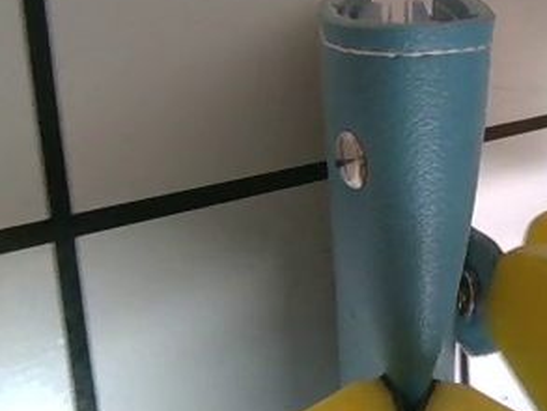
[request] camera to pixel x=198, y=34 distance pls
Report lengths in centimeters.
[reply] 13.8 centimeters.
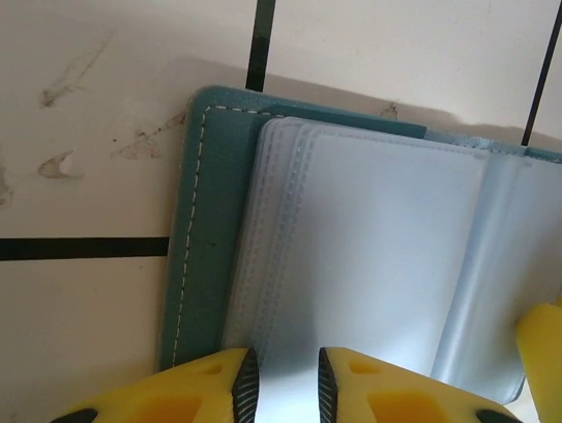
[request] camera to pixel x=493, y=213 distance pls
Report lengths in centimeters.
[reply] 11.2 centimeters.
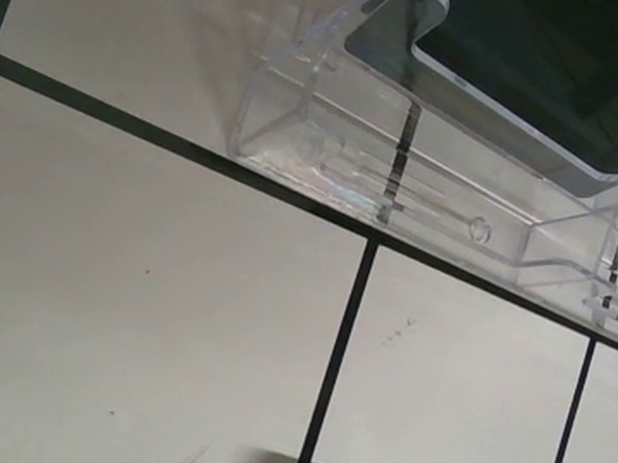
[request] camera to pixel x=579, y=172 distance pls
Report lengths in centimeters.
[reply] 17.5 centimeters.
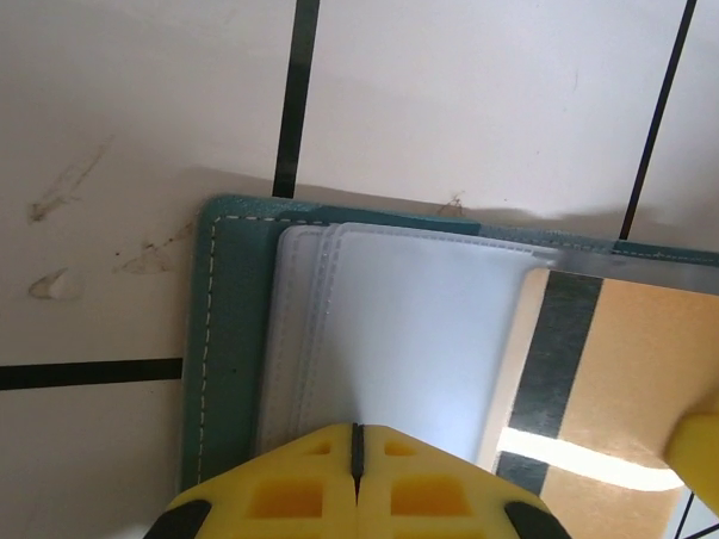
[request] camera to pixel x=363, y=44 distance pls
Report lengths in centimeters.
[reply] 8.2 centimeters.
